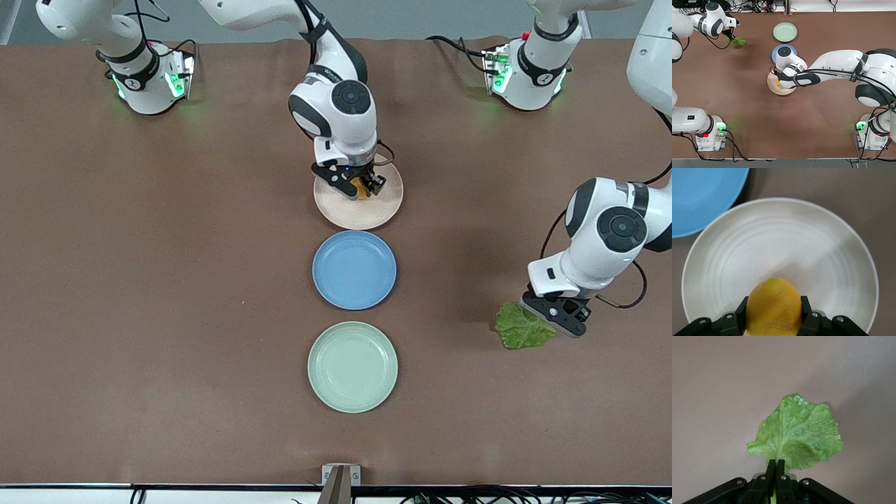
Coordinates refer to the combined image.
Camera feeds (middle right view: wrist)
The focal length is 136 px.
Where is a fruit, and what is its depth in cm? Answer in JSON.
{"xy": [773, 306], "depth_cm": 11.9}
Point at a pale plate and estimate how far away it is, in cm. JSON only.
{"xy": [788, 238], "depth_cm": 16.7}
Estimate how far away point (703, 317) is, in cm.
10.8
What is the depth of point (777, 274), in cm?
17.7
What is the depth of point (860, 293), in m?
0.164
